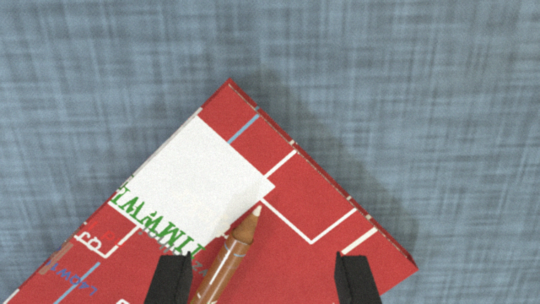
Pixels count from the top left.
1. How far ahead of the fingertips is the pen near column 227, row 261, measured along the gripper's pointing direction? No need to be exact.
0.04 meters
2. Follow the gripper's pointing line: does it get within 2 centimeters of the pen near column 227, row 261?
no
